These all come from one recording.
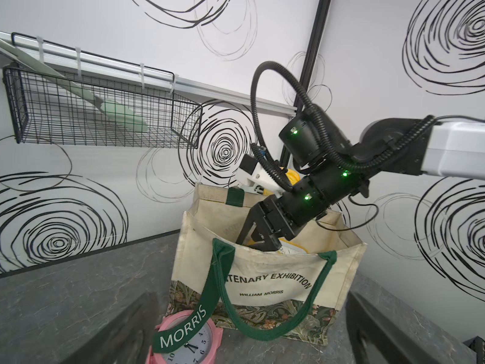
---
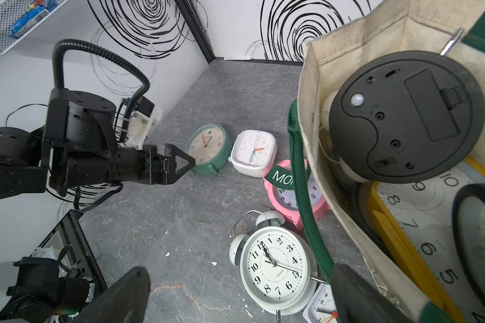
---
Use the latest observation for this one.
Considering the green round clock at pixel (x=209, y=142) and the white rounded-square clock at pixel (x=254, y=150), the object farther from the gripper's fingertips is the green round clock.
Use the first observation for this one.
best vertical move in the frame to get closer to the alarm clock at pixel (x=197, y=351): down
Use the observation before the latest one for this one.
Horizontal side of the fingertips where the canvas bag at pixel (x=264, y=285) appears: right
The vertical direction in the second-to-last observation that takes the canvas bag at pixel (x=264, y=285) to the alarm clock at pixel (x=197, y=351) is down.
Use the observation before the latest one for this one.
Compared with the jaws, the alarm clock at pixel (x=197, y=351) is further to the left in the image.
